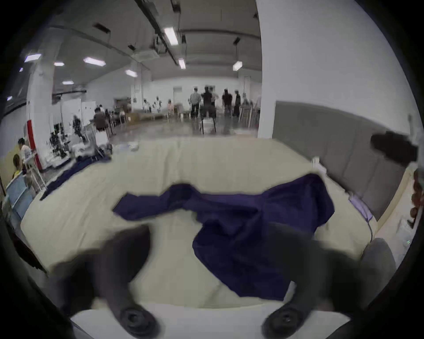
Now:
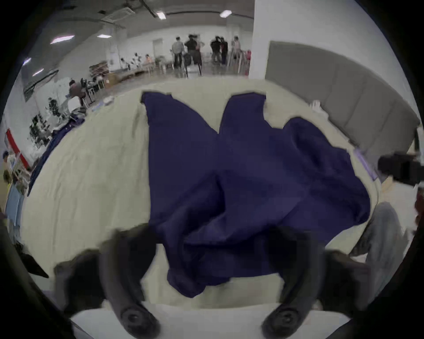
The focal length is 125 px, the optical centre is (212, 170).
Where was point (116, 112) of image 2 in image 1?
[144, 164]
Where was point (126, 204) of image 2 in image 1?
[160, 247]
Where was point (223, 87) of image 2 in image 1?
[235, 152]
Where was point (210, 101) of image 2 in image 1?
[224, 169]
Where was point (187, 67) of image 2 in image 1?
[202, 120]
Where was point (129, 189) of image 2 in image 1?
[162, 237]
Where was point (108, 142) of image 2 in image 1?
[140, 193]
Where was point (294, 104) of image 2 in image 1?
[295, 164]
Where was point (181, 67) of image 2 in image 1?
[197, 118]
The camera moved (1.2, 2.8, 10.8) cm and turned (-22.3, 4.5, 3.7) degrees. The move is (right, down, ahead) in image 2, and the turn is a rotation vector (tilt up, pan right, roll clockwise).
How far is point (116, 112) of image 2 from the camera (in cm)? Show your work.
Same point in image 1: (144, 164)
Lens distortion: too large to triangulate
Depth by eye: about 40.8 cm
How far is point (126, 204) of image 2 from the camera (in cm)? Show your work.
Same point in image 1: (160, 247)
Lens distortion: too large to triangulate
Depth by eye: about 17.5 cm
